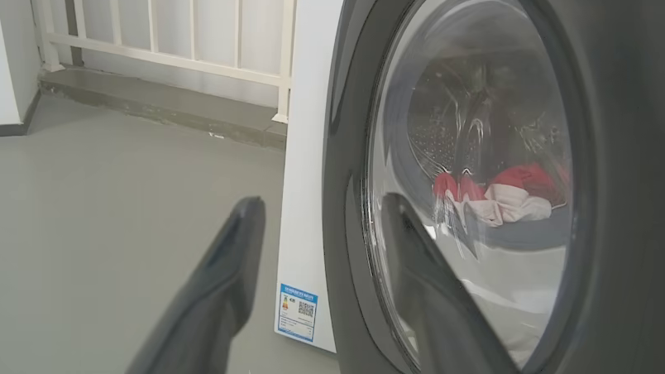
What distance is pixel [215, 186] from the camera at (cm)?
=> 124.5 centimetres
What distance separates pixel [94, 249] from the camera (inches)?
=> 37.0 inches
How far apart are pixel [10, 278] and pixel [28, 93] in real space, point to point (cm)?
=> 103.1 centimetres
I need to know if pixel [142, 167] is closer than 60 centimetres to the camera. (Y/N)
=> N
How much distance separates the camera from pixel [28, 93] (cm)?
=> 153.0 centimetres
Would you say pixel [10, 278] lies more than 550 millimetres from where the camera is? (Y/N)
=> Y
